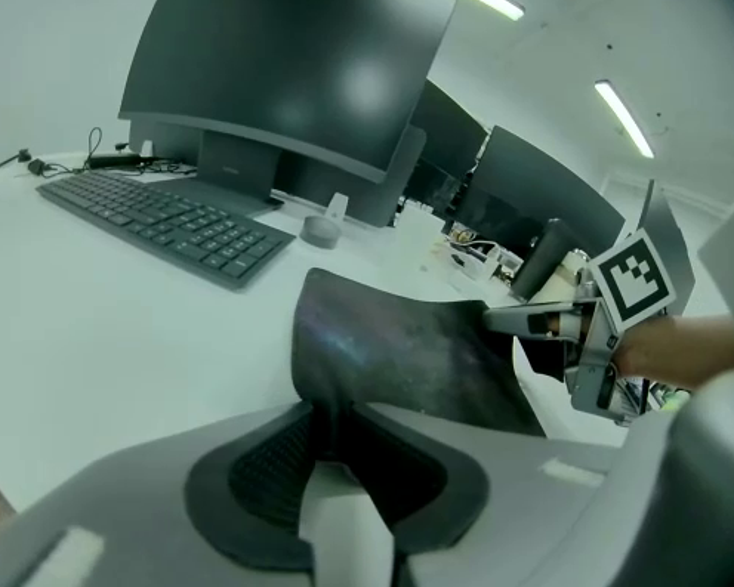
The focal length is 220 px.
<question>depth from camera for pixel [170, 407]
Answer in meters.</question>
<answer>0.076 meters</answer>
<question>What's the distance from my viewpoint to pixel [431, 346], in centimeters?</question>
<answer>20.8 centimeters</answer>
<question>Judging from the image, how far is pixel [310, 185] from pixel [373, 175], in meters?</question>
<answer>0.237 meters</answer>
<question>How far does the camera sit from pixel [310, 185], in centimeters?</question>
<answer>46.1 centimeters</answer>
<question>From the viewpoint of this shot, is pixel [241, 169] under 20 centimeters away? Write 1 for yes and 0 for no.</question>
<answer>0</answer>
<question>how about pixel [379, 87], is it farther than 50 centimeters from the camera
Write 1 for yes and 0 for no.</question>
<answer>0</answer>
